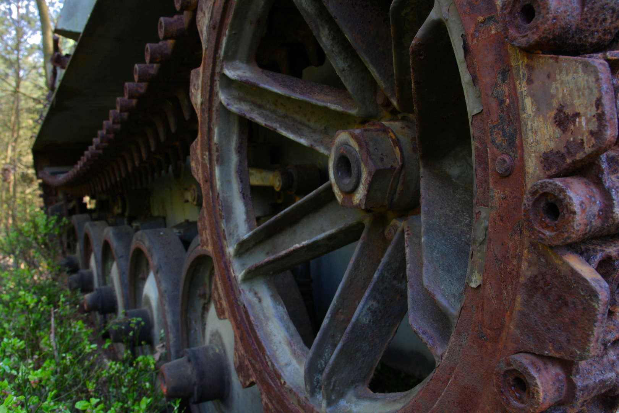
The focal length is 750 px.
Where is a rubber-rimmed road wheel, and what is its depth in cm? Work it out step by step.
Position in the image: (157, 288)
Edge pixels: (153, 230), (163, 360)
Apparent size = sqrt((163 - 153)**2 + (360 - 230)**2) = 130 px
Actual size ~ 37.1 cm
Depth = focal length * actual size / apparent size = 750 * 37.1 / 130 = 214.0 cm
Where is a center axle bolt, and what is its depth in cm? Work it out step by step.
Position in the image: (376, 166)
Edge pixels: (329, 173), (418, 160)
Apparent size = sqrt((418 - 329)**2 + (173 - 160)**2) = 90 px
Actual size ~ 13.1 cm
Depth = focal length * actual size / apparent size = 750 * 13.1 / 90 = 109.2 cm
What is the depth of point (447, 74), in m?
0.962
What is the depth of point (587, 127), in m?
0.756
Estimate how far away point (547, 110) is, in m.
0.781
